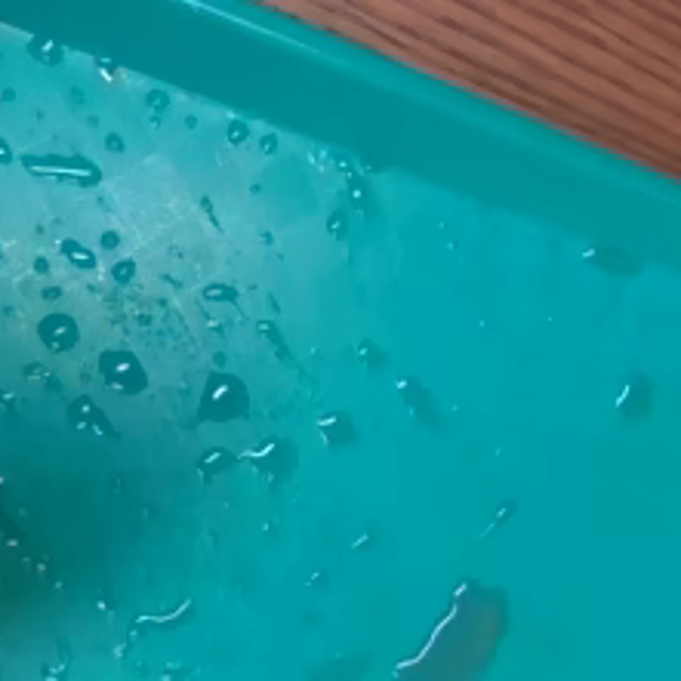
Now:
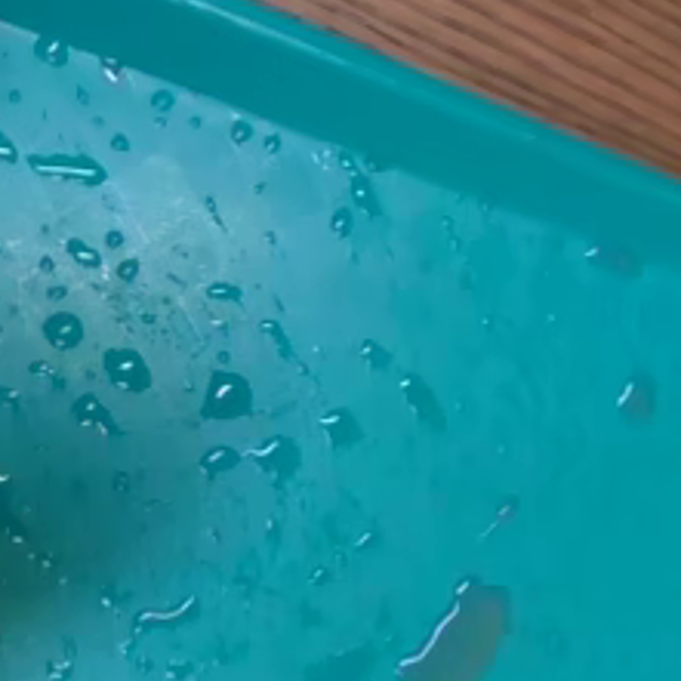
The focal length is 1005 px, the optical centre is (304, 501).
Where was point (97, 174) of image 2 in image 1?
[92, 174]
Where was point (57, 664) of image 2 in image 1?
[52, 667]
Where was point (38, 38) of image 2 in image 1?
[32, 37]
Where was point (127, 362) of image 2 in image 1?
[123, 363]
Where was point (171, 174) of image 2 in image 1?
[166, 174]
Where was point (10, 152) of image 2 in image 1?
[4, 152]
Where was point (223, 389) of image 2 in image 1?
[219, 391]
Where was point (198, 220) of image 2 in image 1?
[194, 221]
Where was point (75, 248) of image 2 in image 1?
[70, 248]
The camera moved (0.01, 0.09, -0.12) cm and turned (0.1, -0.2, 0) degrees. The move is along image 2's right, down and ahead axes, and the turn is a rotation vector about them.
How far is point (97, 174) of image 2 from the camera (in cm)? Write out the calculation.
Match in image 1: (92, 174)
Lens distortion: small
Without the rotation = (92, 174) rotated by (-0.1, 0.2, 0) degrees = (96, 176)
Parallax in y = 176 - 174 = 2 px, too small to triangulate
Depth: about 18.8 cm
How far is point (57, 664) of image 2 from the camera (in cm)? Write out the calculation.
Match in image 1: (52, 667)
Lens distortion: small
Without the rotation = (52, 667) rotated by (-0.1, 0.2, 0) degrees = (56, 669)
Parallax in y = 669 - 664 = 5 px, too small to triangulate
Depth: about 20.9 cm
